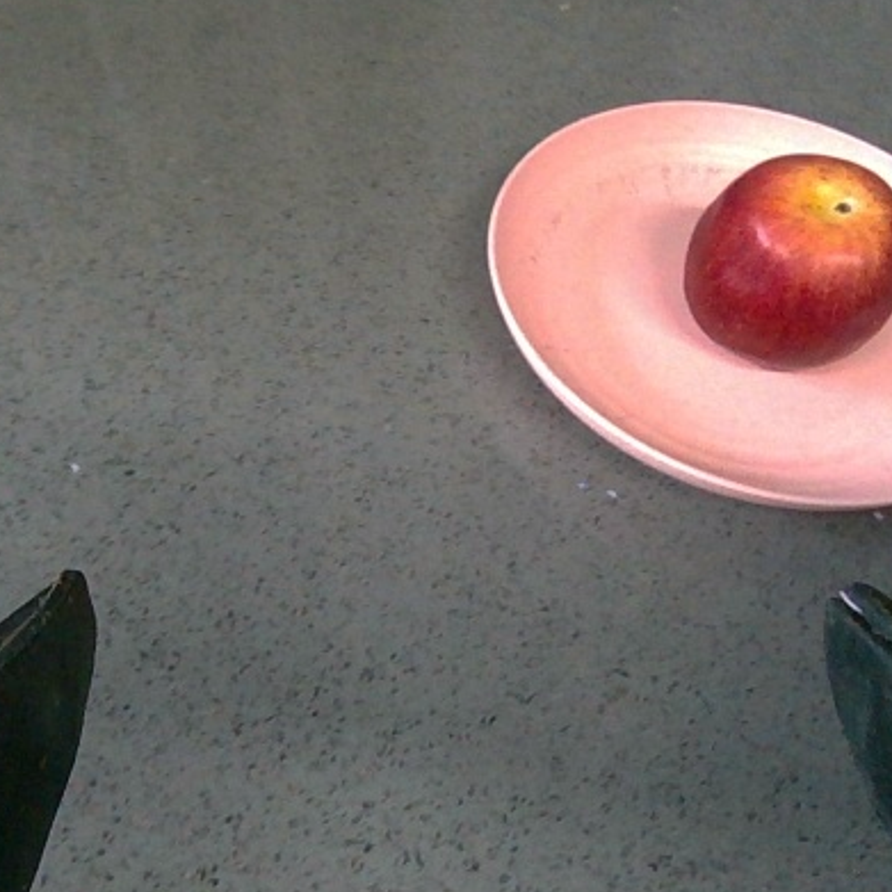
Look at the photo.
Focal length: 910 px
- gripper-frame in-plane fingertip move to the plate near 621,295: right by 9.9 cm, down by 7.8 cm
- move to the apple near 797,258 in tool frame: right by 14.4 cm, down by 4.2 cm, forward by 23.0 cm
